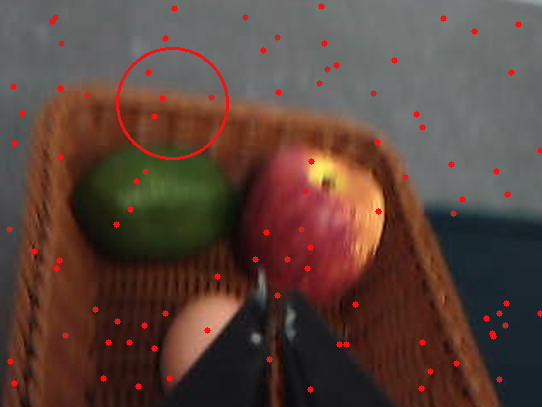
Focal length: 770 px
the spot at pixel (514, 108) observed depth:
63.4 centimetres
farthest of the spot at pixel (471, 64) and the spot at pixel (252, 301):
the spot at pixel (471, 64)
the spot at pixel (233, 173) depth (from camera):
43.6 centimetres
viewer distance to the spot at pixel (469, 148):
57.7 centimetres
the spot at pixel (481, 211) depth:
52.6 centimetres
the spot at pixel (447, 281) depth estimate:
38.3 centimetres
